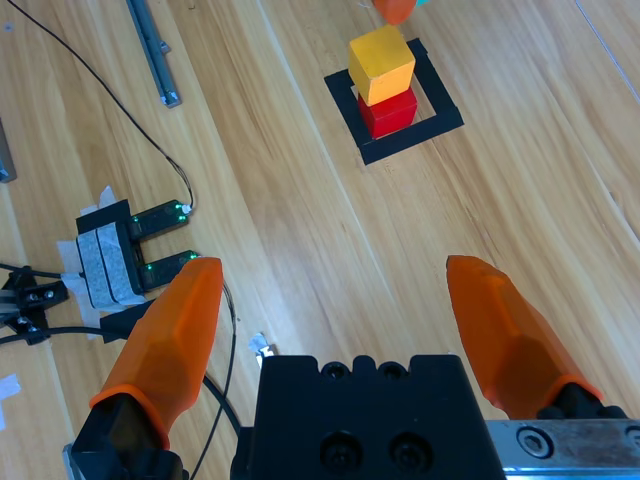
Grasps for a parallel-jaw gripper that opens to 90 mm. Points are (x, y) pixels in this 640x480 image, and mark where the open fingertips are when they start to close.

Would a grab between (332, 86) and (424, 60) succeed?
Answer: Yes

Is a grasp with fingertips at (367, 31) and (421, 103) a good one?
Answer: Yes

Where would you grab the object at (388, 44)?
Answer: [[342, 96], [424, 67]]

